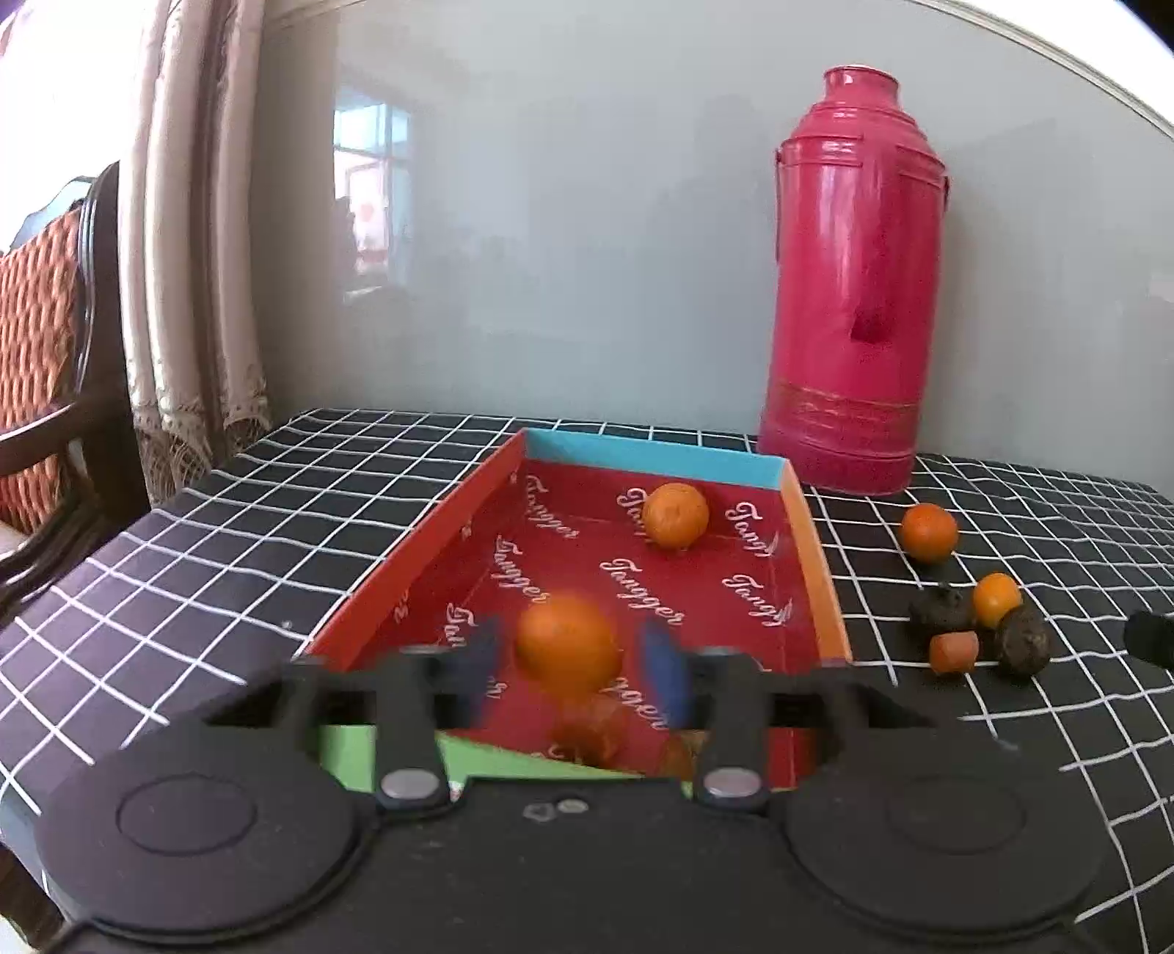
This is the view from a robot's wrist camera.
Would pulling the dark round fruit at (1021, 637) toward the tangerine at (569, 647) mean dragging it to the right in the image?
No.
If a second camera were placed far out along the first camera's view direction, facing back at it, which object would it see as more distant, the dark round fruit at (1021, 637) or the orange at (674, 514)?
The dark round fruit.
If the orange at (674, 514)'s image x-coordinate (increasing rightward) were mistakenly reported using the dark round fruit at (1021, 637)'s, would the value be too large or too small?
Too large.
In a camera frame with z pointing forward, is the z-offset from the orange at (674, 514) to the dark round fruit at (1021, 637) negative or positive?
Negative.
